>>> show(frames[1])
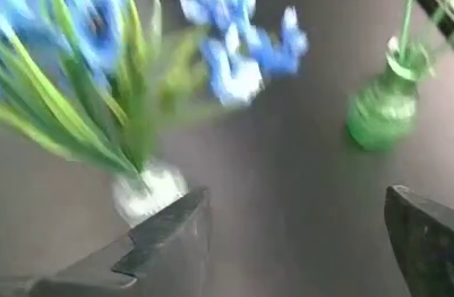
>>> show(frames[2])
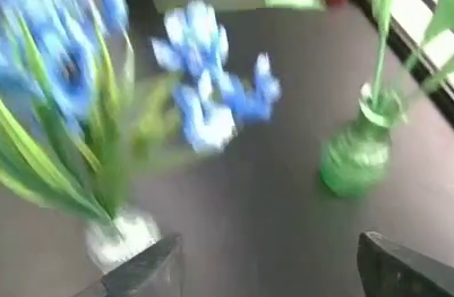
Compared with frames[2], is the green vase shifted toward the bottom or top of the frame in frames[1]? Top
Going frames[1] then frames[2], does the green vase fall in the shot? Yes
